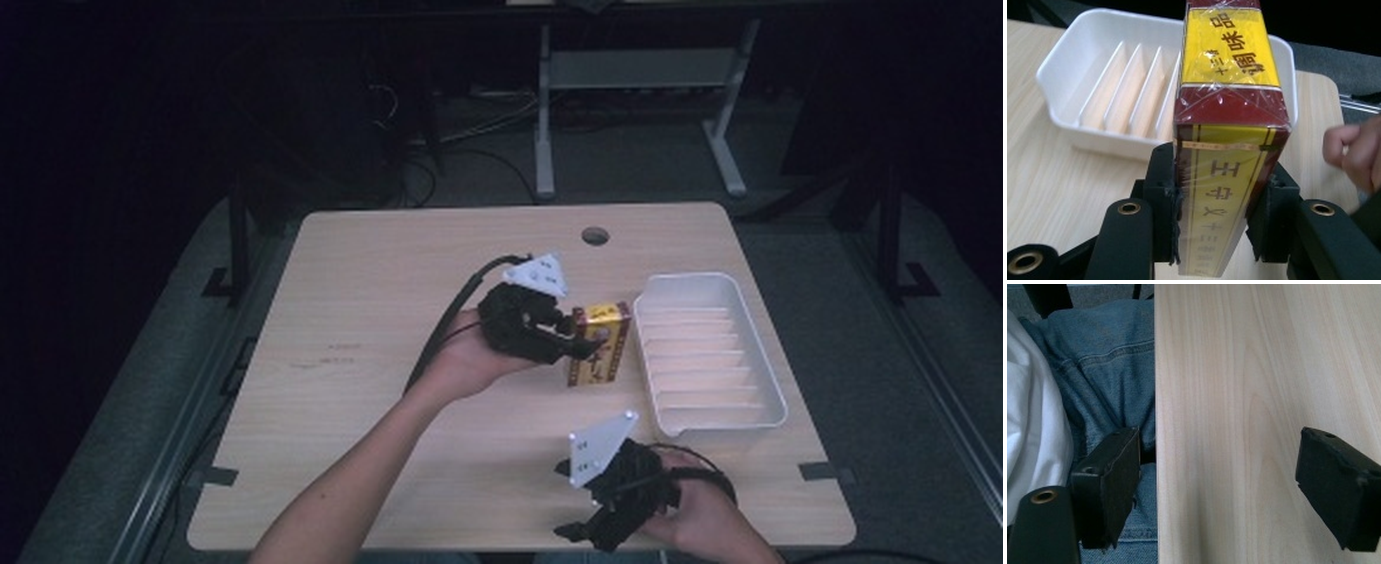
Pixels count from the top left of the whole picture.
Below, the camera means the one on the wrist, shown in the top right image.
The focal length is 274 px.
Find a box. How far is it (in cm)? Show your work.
Location: (1229, 123)
Edge pixels: (1175, 136), (1288, 136)
Apparent size = 1288 - 1175 = 113 px
True size ≈ 2.5 cm
Distance = focal length * true size / apparent size = 274 * 2.5 / 113 = 6.1 cm
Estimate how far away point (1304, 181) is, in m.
0.304
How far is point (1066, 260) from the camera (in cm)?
6.2
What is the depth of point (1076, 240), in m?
0.252
